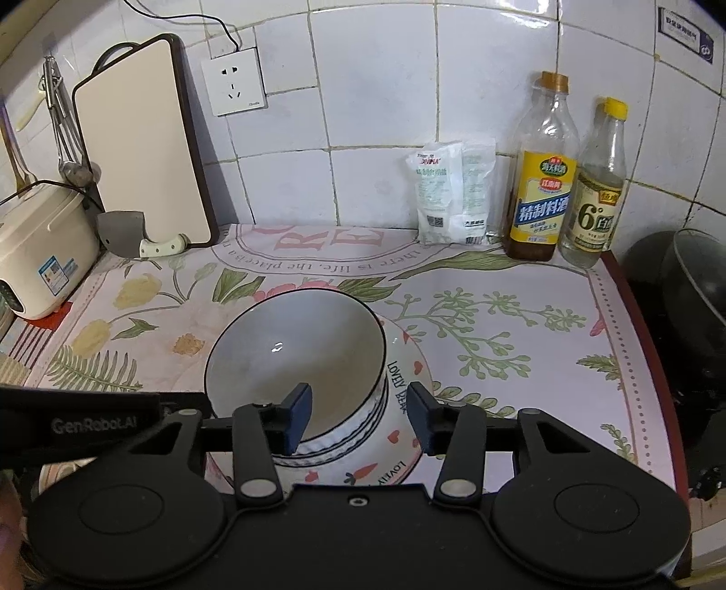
What distance is point (x=545, y=96) from the camera at? Roughly is fine. Answer: 0.29 metres
What distance is point (x=111, y=533) from the camera at? Roughly is fine. Answer: 0.04 metres
What distance is point (x=86, y=166) from the camera at? Roughly is fine. Answer: 0.44 metres
What distance is point (x=119, y=405) from the camera at? Roughly is fine. Answer: 0.08 metres
What distance is point (x=401, y=384) from the camera at? Roughly is fine. Answer: 0.30 metres
